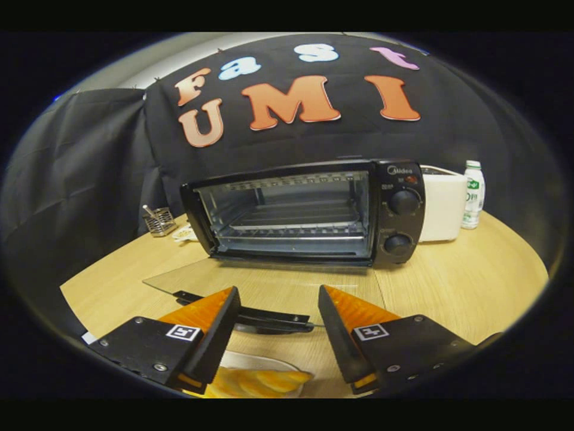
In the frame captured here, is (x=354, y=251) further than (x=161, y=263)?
No

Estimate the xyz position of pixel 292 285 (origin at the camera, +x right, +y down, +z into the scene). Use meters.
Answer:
(0.008, 0.113, 0.254)

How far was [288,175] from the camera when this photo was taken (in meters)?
0.242

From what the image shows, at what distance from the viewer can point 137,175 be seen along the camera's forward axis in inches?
32.51

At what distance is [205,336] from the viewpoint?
0.067 m

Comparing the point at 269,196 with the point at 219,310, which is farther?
the point at 269,196

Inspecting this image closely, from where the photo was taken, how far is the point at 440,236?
0.256m

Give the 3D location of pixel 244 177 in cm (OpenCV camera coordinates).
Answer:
(-5.9, -6.2, 26.4)

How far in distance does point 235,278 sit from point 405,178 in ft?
0.954

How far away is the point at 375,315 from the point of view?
0.087m

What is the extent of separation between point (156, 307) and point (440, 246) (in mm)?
487

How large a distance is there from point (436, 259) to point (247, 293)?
294 mm

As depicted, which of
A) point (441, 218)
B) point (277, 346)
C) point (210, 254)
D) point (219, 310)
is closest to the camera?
point (219, 310)

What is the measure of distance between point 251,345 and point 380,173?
0.823 feet

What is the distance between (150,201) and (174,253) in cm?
72.9

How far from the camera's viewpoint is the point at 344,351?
63 millimetres

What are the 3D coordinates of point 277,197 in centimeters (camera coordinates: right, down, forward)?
(-2.6, -5.6, 50.9)

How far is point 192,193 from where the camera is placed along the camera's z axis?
296 mm

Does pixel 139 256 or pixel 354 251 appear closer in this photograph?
pixel 354 251

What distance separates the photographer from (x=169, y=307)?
22.0 centimetres

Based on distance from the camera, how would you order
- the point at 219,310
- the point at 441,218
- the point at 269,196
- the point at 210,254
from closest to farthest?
the point at 219,310, the point at 441,218, the point at 210,254, the point at 269,196

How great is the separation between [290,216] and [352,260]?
15.9 centimetres

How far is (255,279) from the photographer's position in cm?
28.3
